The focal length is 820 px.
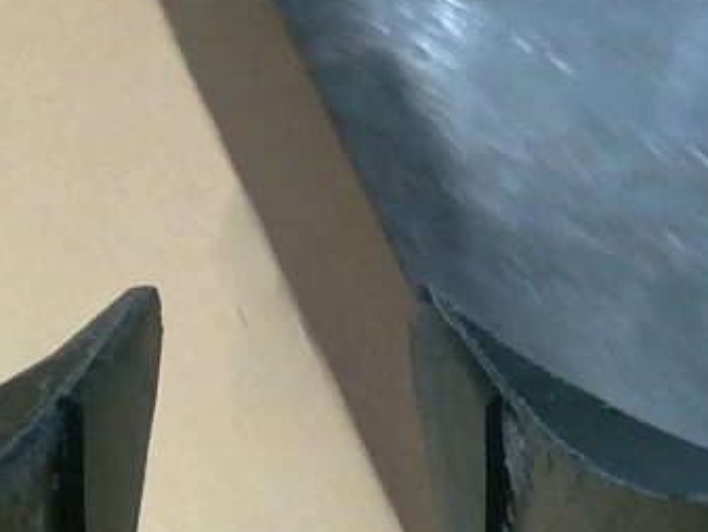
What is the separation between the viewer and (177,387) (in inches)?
7.43

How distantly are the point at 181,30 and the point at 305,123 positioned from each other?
0.047 meters

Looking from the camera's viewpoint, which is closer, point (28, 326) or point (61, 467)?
point (61, 467)

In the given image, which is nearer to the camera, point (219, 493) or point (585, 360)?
point (219, 493)

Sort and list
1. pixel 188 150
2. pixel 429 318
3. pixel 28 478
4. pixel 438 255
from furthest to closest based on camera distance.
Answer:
1. pixel 438 255
2. pixel 188 150
3. pixel 429 318
4. pixel 28 478

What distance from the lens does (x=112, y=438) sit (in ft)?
0.350

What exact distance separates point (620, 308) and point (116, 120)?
127 mm

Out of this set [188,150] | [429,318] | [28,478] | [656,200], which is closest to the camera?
[28,478]

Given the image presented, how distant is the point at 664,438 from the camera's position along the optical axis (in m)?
0.085

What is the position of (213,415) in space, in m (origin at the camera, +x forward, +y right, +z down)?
(0.186, -0.032, 0.033)

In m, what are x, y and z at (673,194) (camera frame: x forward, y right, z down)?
(0.194, 0.073, -0.017)

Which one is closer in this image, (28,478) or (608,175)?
(28,478)

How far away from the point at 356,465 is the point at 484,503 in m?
0.082

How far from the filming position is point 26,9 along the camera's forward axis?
18.5 cm

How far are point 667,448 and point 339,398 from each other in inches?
3.82

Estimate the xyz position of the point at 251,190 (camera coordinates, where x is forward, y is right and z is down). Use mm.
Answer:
(174, -22, -16)

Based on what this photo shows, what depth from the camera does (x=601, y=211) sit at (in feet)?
0.661

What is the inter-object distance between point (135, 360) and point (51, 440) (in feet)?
0.129

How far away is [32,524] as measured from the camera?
2.91 inches

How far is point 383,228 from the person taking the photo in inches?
8.94

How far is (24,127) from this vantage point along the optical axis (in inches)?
7.59

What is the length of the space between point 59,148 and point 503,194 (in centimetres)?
11.0

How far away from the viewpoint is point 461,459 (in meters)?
0.106
